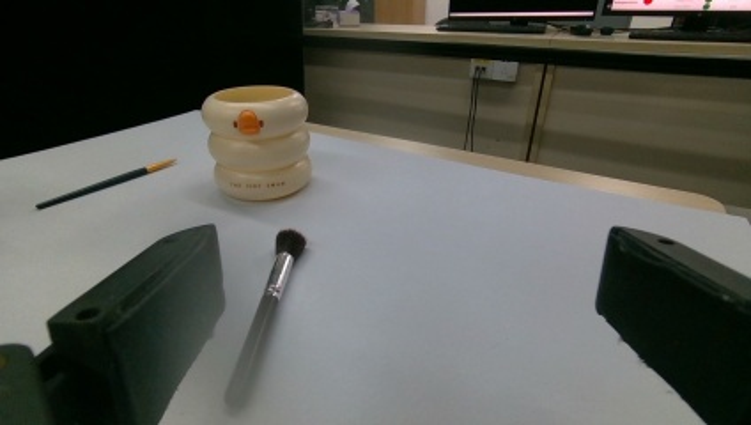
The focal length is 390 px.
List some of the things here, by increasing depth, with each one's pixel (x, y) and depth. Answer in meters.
- makeup brush: [291, 243]; 0.299 m
- black paintbrush: [154, 167]; 0.467 m
- black keyboard: [652, 34]; 1.311 m
- white power outlet: [493, 69]; 1.406 m
- black keyboard: [445, 25]; 1.682 m

